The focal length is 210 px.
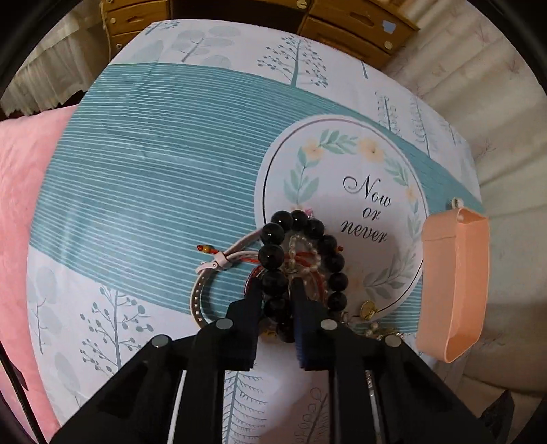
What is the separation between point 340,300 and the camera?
144 mm

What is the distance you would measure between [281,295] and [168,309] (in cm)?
8.4

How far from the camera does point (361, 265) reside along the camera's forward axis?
0.17 m

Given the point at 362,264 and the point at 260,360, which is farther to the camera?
the point at 362,264

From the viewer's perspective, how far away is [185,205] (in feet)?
0.47

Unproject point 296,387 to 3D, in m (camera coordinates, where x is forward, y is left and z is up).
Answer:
(0.143, -0.021, -0.133)

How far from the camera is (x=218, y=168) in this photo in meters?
0.15

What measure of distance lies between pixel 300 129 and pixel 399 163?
12.4cm

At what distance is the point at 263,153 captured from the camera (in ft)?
0.54

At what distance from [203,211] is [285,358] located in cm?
13.0

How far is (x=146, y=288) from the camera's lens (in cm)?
13.0

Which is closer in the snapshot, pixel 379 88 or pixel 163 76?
pixel 163 76

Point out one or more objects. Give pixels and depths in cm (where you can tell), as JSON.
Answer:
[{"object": "black bead bracelet", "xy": [304, 259]}, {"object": "pink blanket", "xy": [30, 191]}, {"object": "watch", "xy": [221, 259], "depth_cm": 12.6}]

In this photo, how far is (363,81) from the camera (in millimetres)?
211

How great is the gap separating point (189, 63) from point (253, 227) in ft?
0.64

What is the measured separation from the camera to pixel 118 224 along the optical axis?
130 millimetres

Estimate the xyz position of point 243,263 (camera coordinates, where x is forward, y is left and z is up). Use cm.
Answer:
(14.8, 2.1, -2.3)

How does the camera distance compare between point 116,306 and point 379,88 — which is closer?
point 116,306
